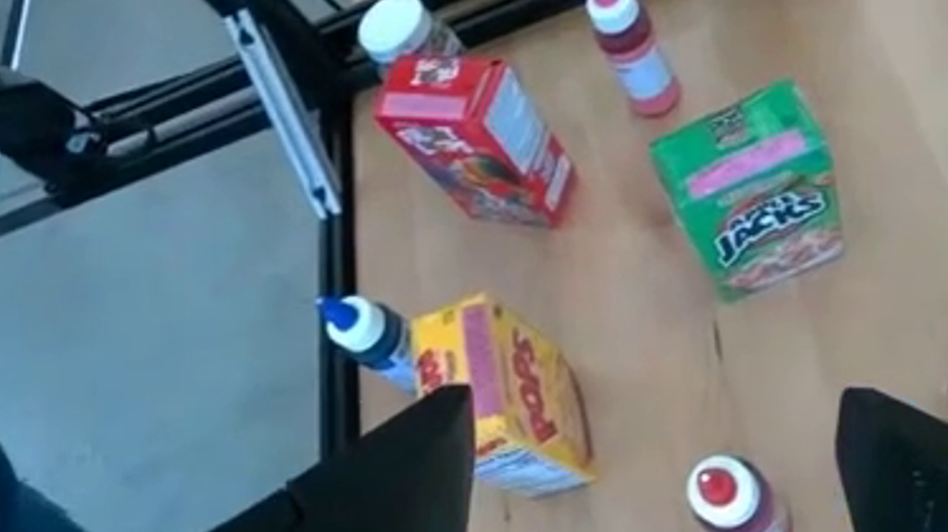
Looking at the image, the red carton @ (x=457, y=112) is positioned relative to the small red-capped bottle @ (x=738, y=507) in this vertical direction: up.
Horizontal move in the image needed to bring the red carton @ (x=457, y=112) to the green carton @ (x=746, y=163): right.
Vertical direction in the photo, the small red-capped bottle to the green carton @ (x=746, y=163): up.
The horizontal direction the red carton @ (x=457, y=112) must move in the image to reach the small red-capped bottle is right.
